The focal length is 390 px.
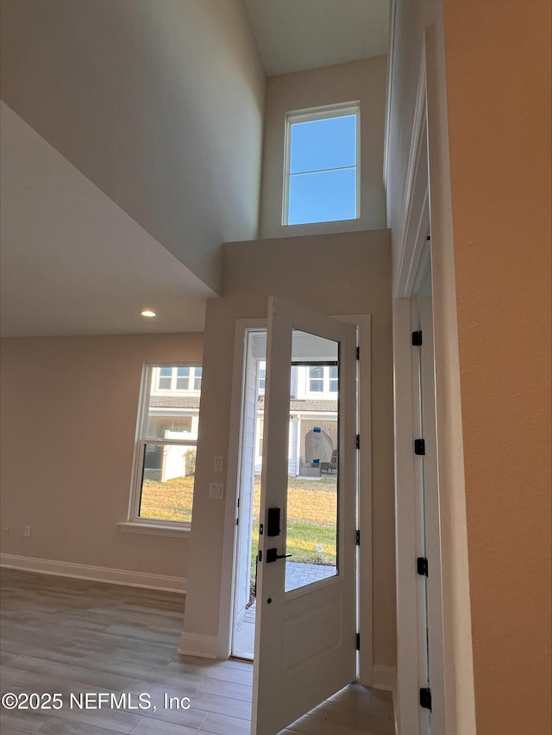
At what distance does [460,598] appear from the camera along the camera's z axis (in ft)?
2.06

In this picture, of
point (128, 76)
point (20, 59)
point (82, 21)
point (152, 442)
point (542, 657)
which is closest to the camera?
point (542, 657)

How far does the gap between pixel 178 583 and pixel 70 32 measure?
407 centimetres

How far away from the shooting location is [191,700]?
217 cm

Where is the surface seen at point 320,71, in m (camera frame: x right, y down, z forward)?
(0.47, -3.16, 4.16)

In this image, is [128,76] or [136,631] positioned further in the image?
[136,631]

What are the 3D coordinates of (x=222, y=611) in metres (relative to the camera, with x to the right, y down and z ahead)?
(-0.36, 1.65, 2.65)

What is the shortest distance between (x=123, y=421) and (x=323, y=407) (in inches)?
104

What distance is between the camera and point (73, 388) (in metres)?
4.43

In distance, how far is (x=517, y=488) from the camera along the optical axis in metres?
0.57

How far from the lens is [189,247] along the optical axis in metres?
2.60

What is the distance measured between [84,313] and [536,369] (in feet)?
12.4

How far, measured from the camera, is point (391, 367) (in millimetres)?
2641

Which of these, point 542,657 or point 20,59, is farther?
point 20,59

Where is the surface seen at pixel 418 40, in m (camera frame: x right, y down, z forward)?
(0.43, -0.98, 1.17)

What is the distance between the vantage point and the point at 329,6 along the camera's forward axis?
3678mm

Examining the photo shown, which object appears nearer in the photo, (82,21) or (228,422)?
(82,21)

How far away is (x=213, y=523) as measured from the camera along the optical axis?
278 centimetres

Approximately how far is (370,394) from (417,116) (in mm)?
1770

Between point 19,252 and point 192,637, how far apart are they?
2741 mm

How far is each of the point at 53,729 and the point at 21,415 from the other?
3411mm

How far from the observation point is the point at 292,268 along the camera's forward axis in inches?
117

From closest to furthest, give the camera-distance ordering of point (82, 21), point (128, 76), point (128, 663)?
1. point (82, 21)
2. point (128, 76)
3. point (128, 663)
